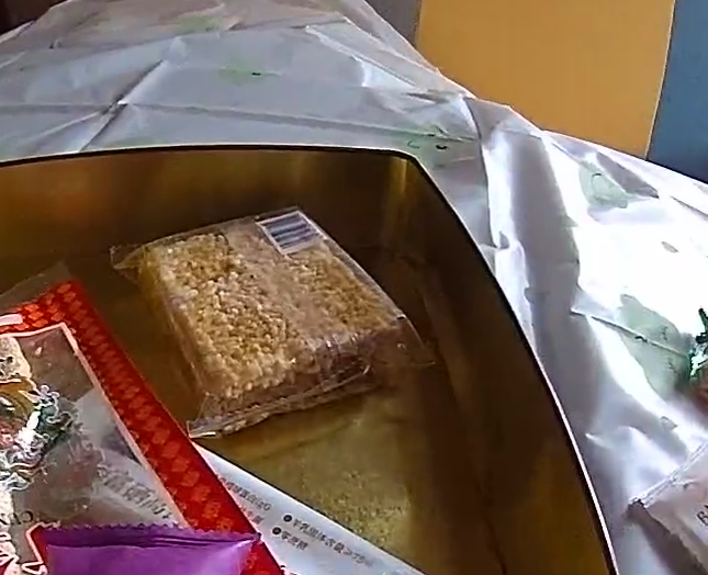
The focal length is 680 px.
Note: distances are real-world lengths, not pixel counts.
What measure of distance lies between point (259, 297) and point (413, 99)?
312 millimetres

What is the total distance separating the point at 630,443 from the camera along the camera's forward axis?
0.25 m

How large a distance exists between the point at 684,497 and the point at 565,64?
869 millimetres

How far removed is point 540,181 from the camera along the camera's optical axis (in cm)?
39.1

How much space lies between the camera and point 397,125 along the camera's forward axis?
449 millimetres

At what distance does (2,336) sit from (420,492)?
0.17m

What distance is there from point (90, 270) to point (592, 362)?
22.2cm

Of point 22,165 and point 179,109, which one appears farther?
point 179,109

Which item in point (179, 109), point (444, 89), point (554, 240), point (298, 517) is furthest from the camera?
point (444, 89)

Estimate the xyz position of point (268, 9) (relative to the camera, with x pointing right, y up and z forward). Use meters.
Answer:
(-0.076, 0.316, 0.715)

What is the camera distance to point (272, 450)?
0.22 metres

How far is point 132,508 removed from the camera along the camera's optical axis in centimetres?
17.2

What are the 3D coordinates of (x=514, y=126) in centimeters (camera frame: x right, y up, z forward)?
(11.1, 11.0, 44.0)

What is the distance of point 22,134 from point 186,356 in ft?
0.92

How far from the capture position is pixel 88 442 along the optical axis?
19.4 cm

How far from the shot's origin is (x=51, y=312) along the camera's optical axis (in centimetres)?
25.2

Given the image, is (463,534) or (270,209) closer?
(463,534)

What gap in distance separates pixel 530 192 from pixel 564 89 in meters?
0.68

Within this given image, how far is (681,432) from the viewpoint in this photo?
0.26m

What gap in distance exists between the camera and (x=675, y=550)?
8.19 inches

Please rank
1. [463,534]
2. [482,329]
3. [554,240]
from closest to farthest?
[463,534] < [482,329] < [554,240]

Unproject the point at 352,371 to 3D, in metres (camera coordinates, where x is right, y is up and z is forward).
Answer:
(0.000, -0.028, 0.227)

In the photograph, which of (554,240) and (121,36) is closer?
(554,240)
